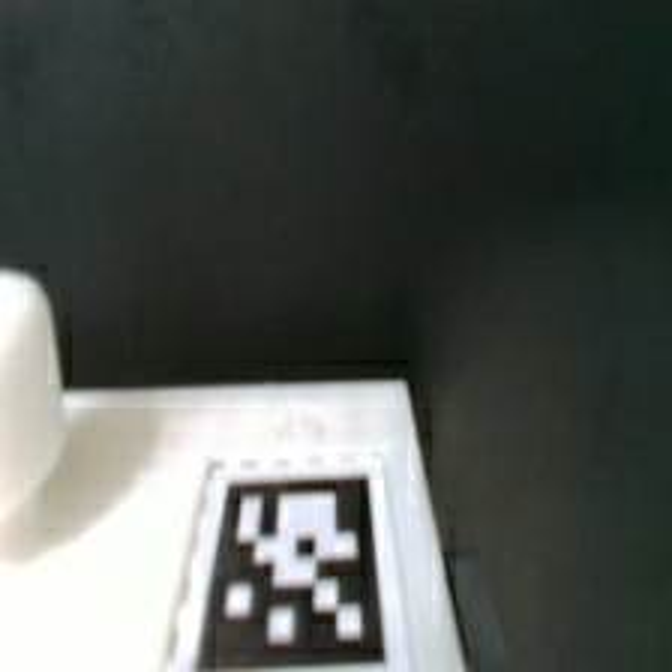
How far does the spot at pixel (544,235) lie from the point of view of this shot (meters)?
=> 0.089 meters.
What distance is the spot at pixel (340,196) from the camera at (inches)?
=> I'd estimate 3.4 inches.
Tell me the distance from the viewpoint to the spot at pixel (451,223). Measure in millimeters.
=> Around 88 millimeters.
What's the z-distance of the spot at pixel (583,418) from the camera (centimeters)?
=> Estimated at 9.6 centimeters.
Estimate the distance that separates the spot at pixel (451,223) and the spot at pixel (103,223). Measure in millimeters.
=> Just about 64 millimeters.
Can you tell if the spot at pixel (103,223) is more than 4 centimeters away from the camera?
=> yes
